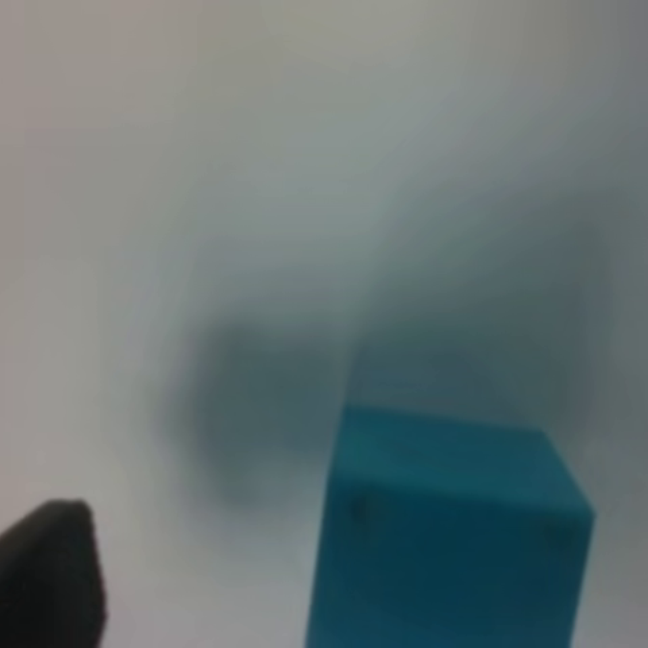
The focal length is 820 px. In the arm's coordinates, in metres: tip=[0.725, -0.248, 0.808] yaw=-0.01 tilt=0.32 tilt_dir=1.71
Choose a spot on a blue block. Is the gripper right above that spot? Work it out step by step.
Blue block: at (458, 523)
Spot straight below the gripper: (389, 529)
Gap right in the picture ≈ 0.010 m
Gap up in the picture ≈ 0.001 m
Picture right, in the arm's axes = (cos(yaw), sin(yaw)) = (cos(-0.01), sin(-0.01)) = (1.000, -0.010)
Picture up, in the arm's axes = (-sin(yaw), cos(yaw)) = (0.010, 1.000)
Move = gap right × picture right + gap up × picture up = 0.010 × (1.000, -0.010) + 0.001 × (0.010, 1.000) = (0.010, 0.001) m
Target = tip + move = (0.725, -0.248) + (0.010, 0.001) = (0.735, -0.247) m
Length of the move = √(0.010² + 0.001²) = 0.010 m
Lined up (within 0.02 m)? 0.010 < 0.02, so yes
